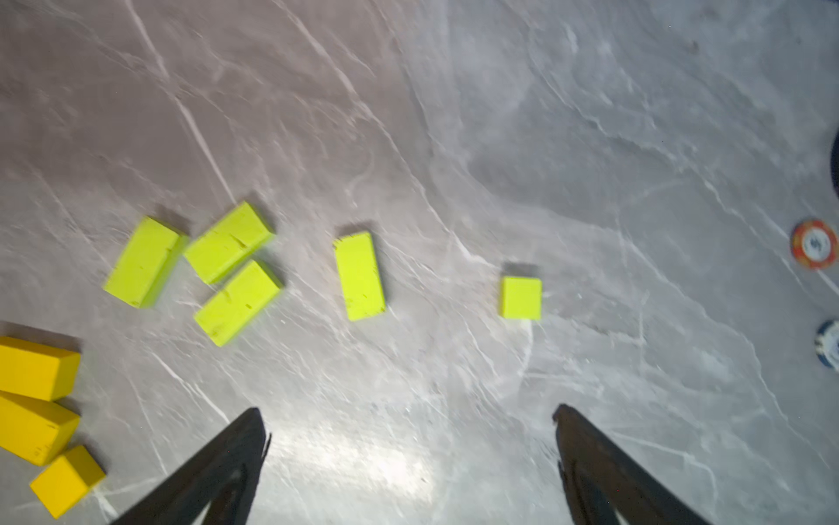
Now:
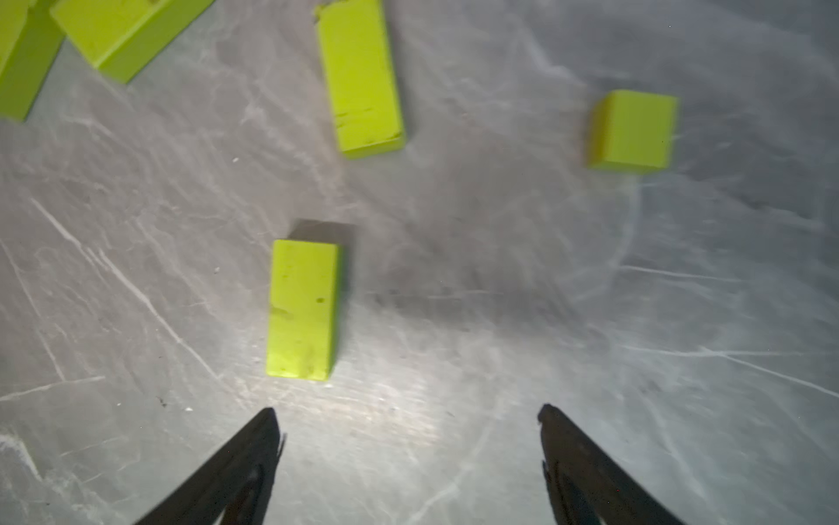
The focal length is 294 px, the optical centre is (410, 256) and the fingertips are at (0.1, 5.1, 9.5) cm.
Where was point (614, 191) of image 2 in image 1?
[516, 328]
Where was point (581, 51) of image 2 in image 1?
[489, 247]
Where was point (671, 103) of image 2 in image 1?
[538, 282]
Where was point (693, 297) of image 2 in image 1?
[572, 391]
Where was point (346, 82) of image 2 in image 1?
[351, 279]
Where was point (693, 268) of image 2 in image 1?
[570, 373]
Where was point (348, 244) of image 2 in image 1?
[354, 371]
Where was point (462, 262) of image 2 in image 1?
[426, 377]
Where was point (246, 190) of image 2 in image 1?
[289, 340]
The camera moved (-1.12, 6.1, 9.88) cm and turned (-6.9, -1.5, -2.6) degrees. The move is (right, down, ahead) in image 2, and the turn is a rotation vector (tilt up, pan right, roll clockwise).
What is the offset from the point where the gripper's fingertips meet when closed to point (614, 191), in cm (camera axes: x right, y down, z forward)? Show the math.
In image 1: (516, 328)
Lens distortion: small, but non-square pixels can throw off triangulation
Estimated depth: about 15.0 cm
Right of the camera: about 10.4 cm
Down from the camera: about -3.1 cm
From the fingertips = (right, down, depth) - fingertips = (10.4, -3.1, 15.0) - (0.1, 5.1, 9.5) = (10.3, -8.2, 5.5) cm
Between the fingers? no
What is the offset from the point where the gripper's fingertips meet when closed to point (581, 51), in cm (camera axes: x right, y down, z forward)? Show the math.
In image 1: (489, 247)
Lens distortion: small, but non-square pixels can throw off triangulation
Estimated depth: about 14.7 cm
Right of the camera: about 8.6 cm
Down from the camera: about -9.6 cm
From the fingertips = (right, down, depth) - fingertips = (8.6, -9.6, 14.7) - (0.1, 5.1, 9.5) = (8.5, -14.7, 5.2) cm
Between the fingers? no
